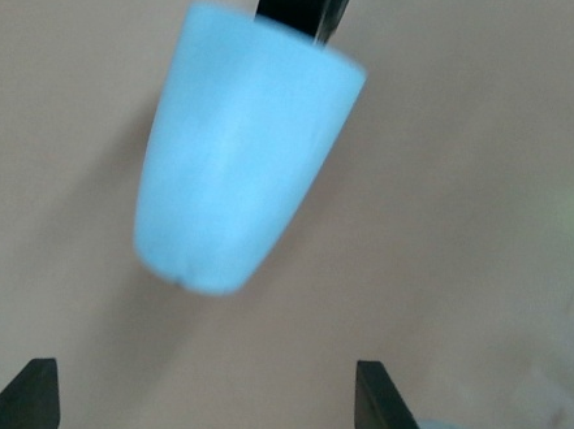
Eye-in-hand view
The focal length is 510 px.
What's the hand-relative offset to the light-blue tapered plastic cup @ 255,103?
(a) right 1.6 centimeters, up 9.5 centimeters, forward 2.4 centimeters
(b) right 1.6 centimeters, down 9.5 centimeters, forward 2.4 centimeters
a
